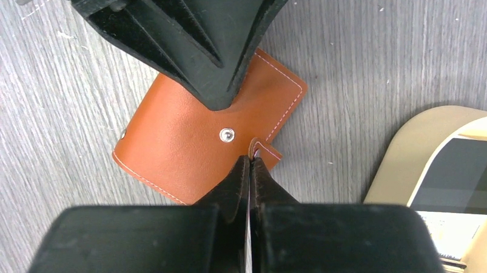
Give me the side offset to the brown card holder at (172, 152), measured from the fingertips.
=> 4.4 centimetres left, roughly.
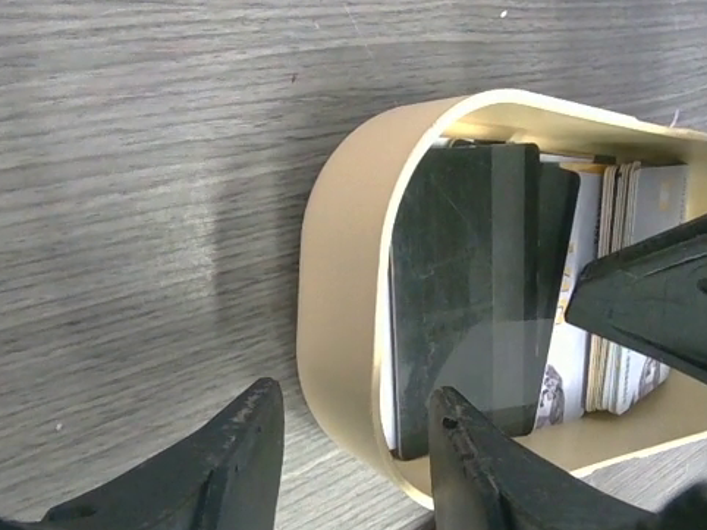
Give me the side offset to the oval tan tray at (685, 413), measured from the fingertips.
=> 12.0 centimetres right, roughly.
